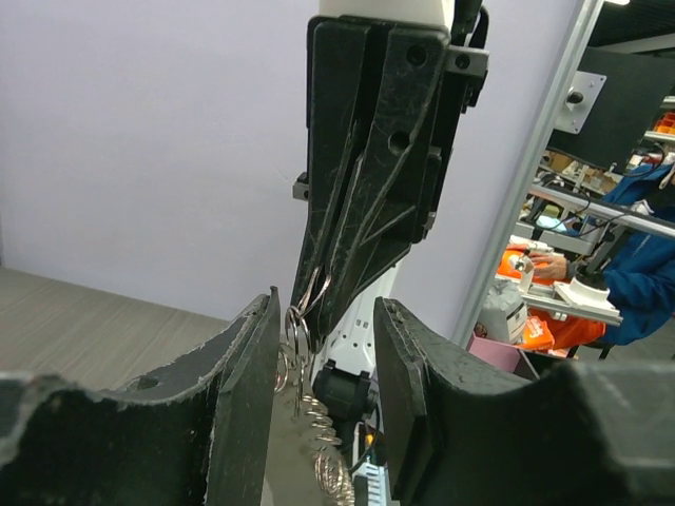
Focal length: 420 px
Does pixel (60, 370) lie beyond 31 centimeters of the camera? yes
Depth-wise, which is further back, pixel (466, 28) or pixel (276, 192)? pixel (276, 192)
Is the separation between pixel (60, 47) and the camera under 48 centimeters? no
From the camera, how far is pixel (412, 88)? 15.7 centimeters
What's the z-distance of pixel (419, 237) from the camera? 20.7 centimeters
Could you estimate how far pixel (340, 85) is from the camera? 16.3 centimeters
